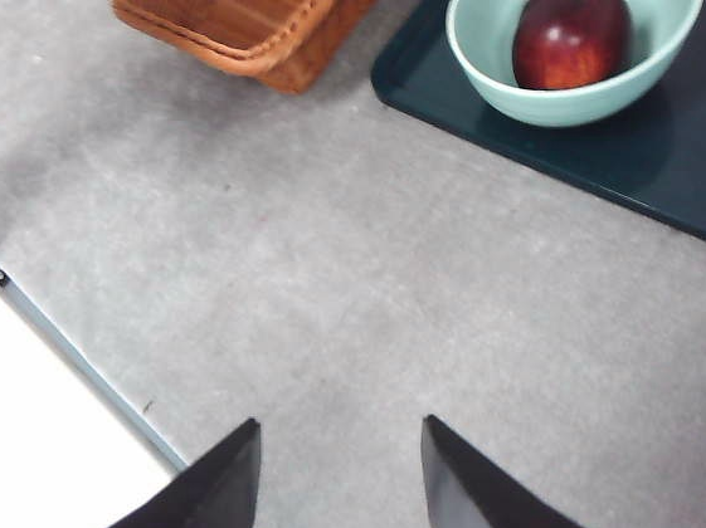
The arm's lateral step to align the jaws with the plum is 11.3 cm right.
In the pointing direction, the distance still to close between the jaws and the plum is 20.4 cm.
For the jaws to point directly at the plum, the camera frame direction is up.
